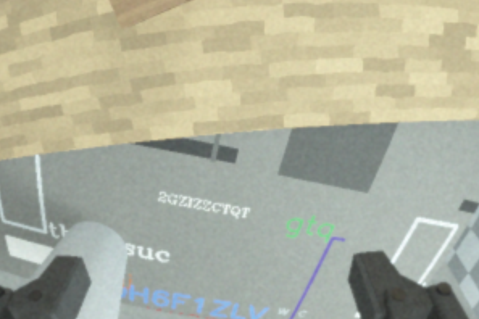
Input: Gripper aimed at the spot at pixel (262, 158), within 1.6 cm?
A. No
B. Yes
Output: A
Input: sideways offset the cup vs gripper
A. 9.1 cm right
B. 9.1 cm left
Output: B
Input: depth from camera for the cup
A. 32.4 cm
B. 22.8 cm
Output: B
